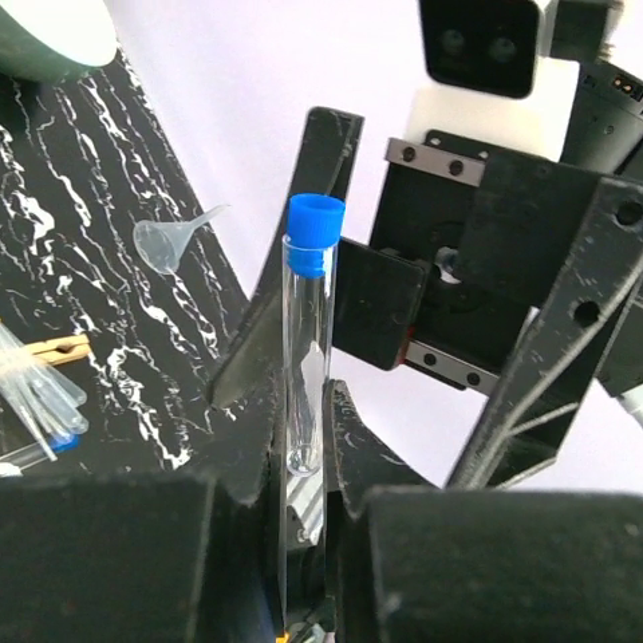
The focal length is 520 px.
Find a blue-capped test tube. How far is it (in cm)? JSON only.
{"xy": [315, 215], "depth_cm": 11.2}
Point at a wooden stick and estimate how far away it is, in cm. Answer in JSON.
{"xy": [59, 351], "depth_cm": 40.5}
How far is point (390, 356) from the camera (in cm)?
22.2
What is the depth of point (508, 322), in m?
0.206
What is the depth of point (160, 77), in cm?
72.4
